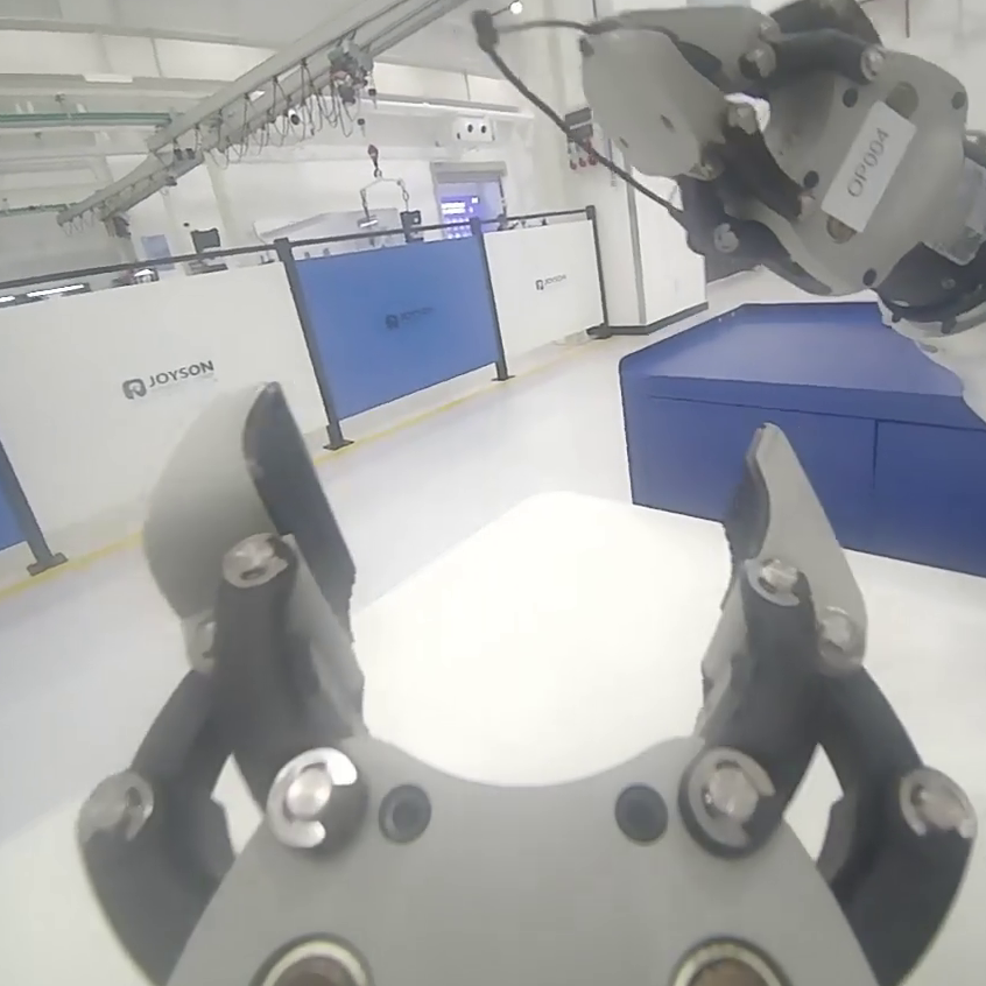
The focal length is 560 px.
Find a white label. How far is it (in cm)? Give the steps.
Pixel: (879, 147)
Edges: (841, 221), (896, 113)
Apparent span = √((896 - 841)² + (221 - 113)²) = 121 px
Actual span ≈ 3.6 cm
Depth = focal length × actual span / apparent span = 560 × 3.6 / 121 = 16.7 cm
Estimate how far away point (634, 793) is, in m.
0.060
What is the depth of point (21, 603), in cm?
211.5
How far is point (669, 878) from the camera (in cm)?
5.3
